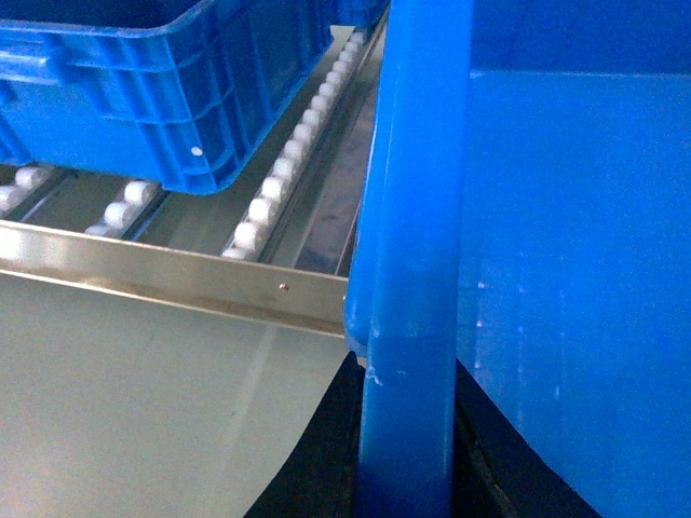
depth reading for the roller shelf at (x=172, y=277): 41.3 cm
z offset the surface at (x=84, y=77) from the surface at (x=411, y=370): 31.0 cm
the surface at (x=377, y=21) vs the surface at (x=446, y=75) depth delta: 62.6 cm
